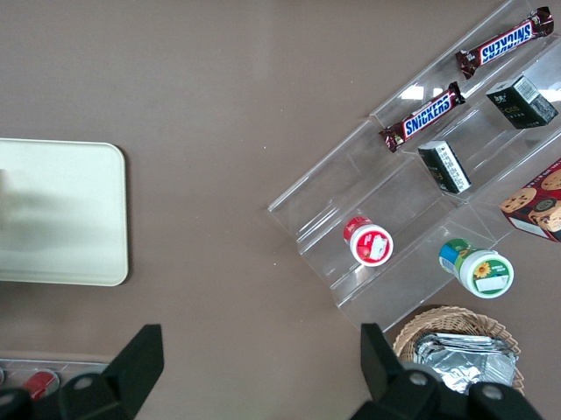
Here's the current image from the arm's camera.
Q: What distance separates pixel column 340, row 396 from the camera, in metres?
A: roughly 0.671 m
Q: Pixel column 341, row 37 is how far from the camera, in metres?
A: roughly 0.563 m
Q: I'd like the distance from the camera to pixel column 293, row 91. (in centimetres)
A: roughly 57.8 cm
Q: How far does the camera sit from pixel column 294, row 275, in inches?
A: roughly 24.8 in
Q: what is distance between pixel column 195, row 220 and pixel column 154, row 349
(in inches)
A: roughly 19.8 in
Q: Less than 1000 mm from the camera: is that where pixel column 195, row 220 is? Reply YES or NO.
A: YES
